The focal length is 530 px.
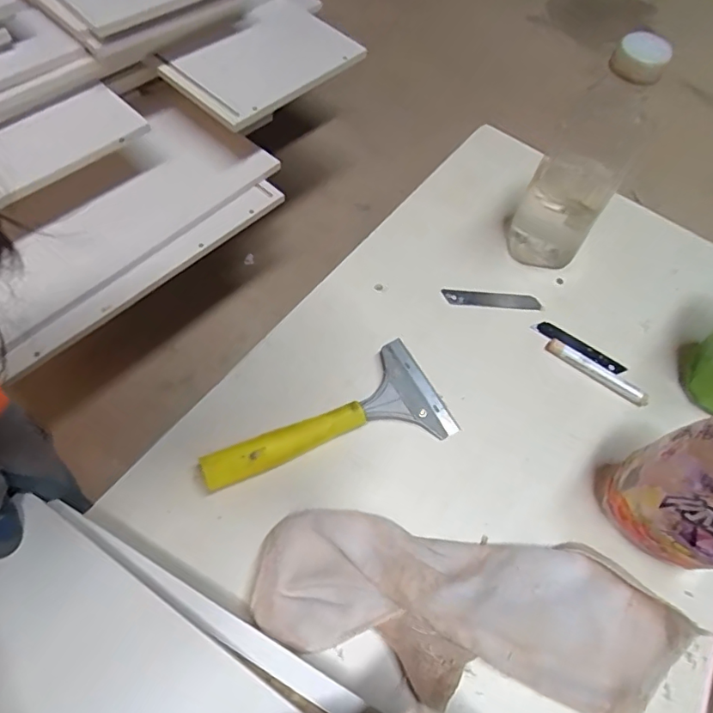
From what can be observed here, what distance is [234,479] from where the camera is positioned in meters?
0.42

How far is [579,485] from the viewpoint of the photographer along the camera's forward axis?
0.46 m

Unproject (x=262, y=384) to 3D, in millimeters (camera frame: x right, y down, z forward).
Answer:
(-87, 26, 495)

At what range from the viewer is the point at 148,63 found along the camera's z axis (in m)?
1.08

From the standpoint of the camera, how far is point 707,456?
0.34m

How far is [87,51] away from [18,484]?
921mm

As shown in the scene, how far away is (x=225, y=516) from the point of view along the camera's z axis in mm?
427

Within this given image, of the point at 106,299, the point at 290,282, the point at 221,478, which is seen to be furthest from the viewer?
the point at 290,282

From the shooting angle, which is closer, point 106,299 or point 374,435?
point 374,435

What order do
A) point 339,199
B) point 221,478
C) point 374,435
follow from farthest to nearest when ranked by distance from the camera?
point 339,199 → point 374,435 → point 221,478

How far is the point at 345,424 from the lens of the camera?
1.502 feet

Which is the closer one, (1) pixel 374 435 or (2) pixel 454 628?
(2) pixel 454 628

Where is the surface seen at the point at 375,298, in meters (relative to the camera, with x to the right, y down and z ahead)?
(0.020, -0.059, 0.544)

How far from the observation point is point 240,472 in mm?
423

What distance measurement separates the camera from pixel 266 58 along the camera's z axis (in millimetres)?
1248

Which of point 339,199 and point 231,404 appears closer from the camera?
point 231,404

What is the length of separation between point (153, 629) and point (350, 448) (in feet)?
0.64

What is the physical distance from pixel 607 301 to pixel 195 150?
89.8 cm

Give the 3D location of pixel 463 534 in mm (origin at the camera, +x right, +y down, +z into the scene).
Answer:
(86, 143, 429)

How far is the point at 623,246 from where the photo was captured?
1.900 feet

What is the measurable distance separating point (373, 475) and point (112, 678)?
22.6cm

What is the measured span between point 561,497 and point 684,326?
0.759 feet

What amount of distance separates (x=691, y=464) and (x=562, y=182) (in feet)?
1.00
